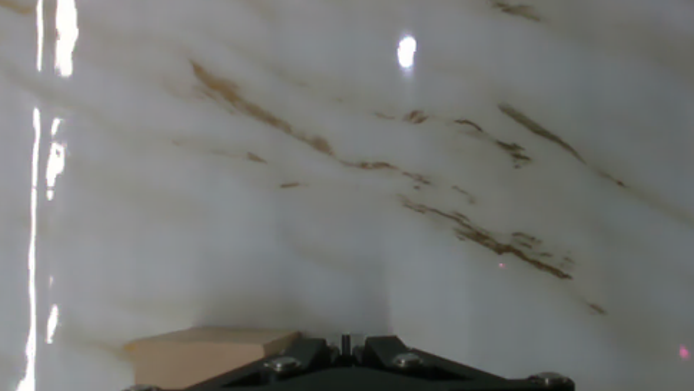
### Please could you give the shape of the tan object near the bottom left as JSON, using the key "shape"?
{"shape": "rectangular box"}

### Estimate depth: point x=50, y=29. (in centimeters)
36.6 centimetres

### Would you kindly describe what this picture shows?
A glossy white marble-patterned surface with brown veins is seen from above a black gripper, with a tan box-like object near the bottom left.

### What's the distance to the block @ x=205, y=353 from the camera position in centimeters?
26.5 centimetres

### How far from the block @ x=205, y=353 is point x=341, y=40 in centimeters?
16.9 centimetres

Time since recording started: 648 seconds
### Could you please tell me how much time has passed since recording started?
648 seconds

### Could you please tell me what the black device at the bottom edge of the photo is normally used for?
Gripping and picking up objects

